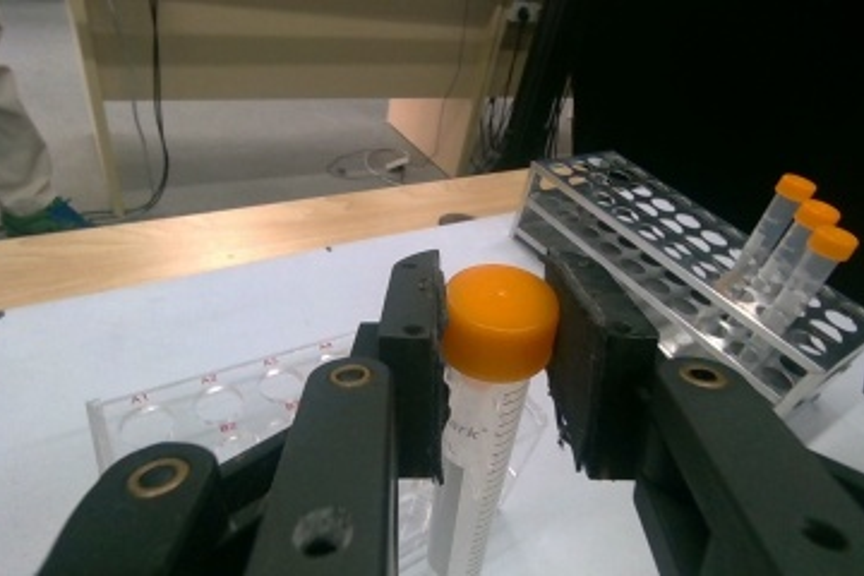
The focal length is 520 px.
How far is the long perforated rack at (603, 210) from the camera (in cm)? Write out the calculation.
True span ≈ 24.4 cm
Opposite edges: (529, 183), (830, 371)
Apparent span = √((830 − 529)² + (371 − 183)²) = 355 px
Depth = focal length × true span / apparent span = 520 × 24.4 / 355 = 35.7 cm
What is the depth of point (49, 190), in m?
1.245
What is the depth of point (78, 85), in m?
2.054
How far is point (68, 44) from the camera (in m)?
2.346
